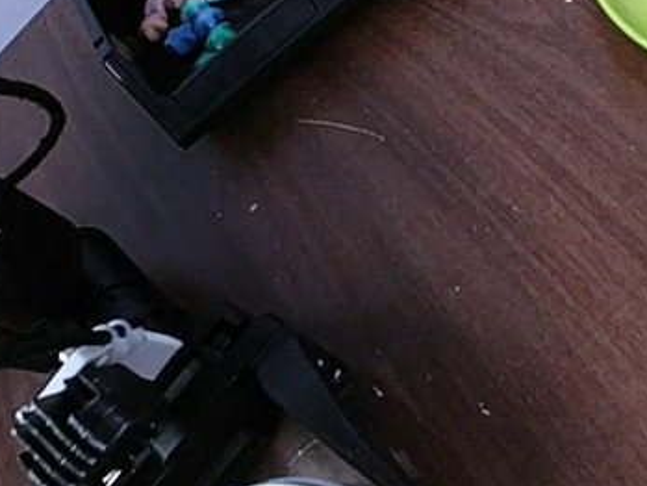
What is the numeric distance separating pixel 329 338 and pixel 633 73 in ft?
0.630

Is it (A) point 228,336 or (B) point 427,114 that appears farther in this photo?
(B) point 427,114

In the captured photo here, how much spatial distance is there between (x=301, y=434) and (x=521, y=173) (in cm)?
15.3

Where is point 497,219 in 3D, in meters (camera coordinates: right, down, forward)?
(0.077, -0.010, 0.272)

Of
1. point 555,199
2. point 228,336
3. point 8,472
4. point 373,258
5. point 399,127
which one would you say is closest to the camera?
point 228,336

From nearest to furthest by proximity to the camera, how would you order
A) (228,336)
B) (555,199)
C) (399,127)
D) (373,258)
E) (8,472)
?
(228,336) < (555,199) < (373,258) < (399,127) < (8,472)

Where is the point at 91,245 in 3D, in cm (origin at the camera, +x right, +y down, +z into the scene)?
(-10.9, 0.1, 28.3)

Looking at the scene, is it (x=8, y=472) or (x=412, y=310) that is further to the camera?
(x=8, y=472)

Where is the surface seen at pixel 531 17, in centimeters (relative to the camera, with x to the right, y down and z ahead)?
(10.9, -11.7, 30.3)

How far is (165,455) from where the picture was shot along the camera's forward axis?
22.0 centimetres

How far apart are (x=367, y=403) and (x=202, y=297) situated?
109 millimetres

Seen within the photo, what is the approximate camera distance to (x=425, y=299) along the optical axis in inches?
10.78

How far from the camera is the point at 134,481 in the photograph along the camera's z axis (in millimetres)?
226

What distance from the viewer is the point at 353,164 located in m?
0.316

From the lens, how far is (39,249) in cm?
23.0

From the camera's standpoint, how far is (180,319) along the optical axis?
268 mm

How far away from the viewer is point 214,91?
12.94 inches

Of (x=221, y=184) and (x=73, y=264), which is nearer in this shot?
(x=73, y=264)

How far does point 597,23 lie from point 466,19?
7.1 centimetres

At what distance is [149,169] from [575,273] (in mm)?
256

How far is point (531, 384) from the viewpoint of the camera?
241mm

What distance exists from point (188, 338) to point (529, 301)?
0.143 metres

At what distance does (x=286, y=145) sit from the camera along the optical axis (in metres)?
0.339
